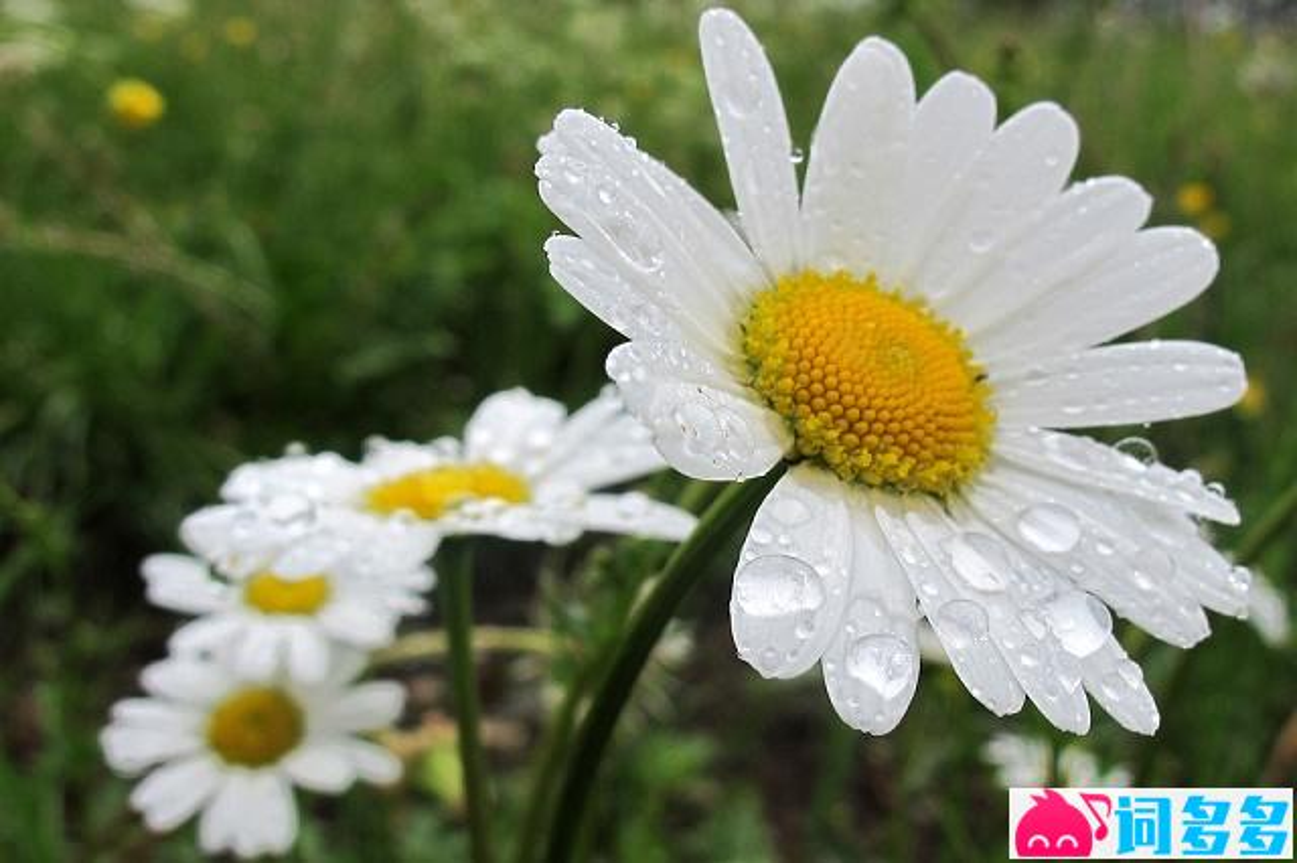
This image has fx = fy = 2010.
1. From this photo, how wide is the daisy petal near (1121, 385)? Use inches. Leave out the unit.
0.2
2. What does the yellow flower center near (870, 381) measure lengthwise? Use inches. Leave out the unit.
0.6
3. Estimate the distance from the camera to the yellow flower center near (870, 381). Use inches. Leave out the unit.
4.2
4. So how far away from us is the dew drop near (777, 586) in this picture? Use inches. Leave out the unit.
3.7
